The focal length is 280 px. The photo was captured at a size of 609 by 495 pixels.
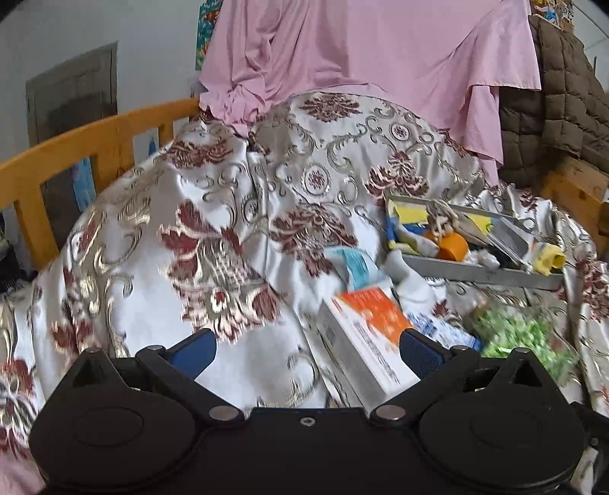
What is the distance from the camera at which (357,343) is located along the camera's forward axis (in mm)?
254

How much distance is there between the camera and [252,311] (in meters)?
0.255

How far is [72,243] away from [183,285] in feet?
0.557

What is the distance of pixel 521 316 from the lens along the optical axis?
294 millimetres

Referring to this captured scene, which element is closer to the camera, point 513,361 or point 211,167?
point 513,361

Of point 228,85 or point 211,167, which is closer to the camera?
point 211,167

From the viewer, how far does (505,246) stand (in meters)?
0.411

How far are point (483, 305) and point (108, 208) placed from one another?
19.99 inches

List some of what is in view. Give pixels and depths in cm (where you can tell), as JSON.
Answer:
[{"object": "white sock", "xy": [407, 274], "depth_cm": 36.7}, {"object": "brown quilted coat", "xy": [552, 88]}, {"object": "light-blue packet", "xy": [354, 263], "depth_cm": 37.2}, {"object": "wooden rail", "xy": [95, 137], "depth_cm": 36.2}, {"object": "pink sheet", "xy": [362, 57], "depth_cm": 83.6}, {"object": "orange-and-white box", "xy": [365, 335], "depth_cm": 26.4}]

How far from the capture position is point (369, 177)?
62.6cm

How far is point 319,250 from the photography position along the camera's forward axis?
0.434m

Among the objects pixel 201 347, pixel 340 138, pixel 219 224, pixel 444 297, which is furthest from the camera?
pixel 340 138

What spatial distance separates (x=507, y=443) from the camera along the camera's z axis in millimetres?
40

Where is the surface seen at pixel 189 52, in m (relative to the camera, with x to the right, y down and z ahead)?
(-0.524, -0.930, 0.924)

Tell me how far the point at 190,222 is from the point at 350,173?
1.414ft

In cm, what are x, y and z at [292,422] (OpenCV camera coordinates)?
(-0.4, 3.7, 5.8)

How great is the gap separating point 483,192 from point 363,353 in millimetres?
628

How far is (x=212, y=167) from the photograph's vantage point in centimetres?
42.6
